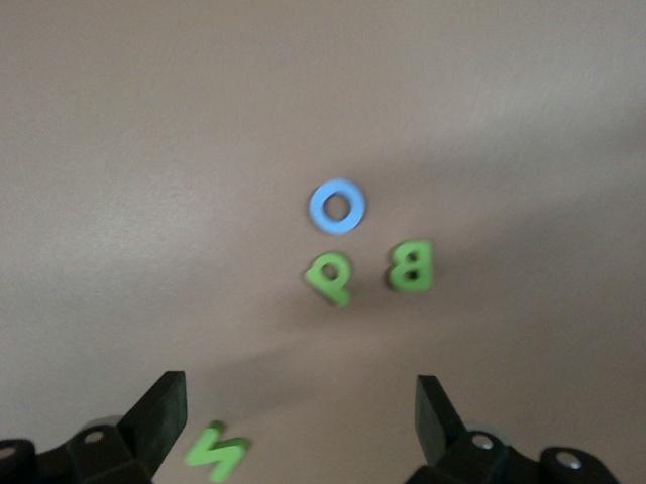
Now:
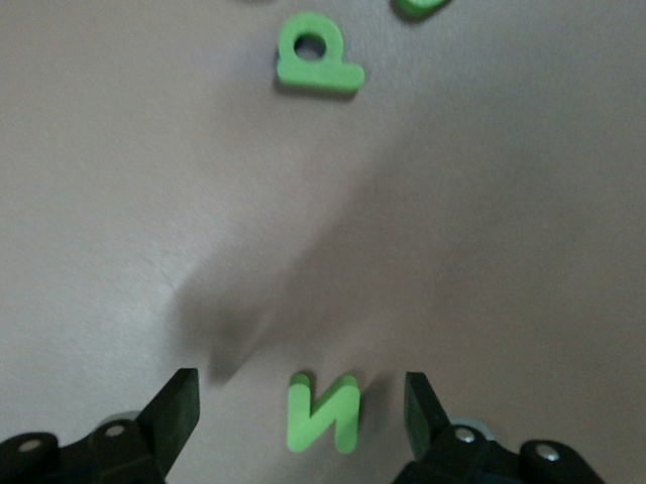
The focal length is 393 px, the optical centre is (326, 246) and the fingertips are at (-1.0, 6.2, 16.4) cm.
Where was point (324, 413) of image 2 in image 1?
[216, 453]
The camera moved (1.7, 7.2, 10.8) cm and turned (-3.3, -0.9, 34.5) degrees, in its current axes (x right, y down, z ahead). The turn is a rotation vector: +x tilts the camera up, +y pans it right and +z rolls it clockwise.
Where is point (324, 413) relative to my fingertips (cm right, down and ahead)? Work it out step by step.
Match in image 1: (216, 453)
Lens distortion: small, but the point shifts too little to triangulate reliably
Estimated depth ≈ 16.3 cm
Right of the camera = (x - centre x) * depth / focal length = (324 - 326) * 16.3 / 393 = -0.1 cm
Down from the camera = (y - centre y) * depth / focal length = (413 - 246) * 16.3 / 393 = 6.9 cm
Offset = (right, down, depth) - fingertips = (-0.1, 6.9, 16.3) - (-1.0, 6.2, 16.4) = (0.9, 0.7, -0.1) cm
Between the fingers? yes
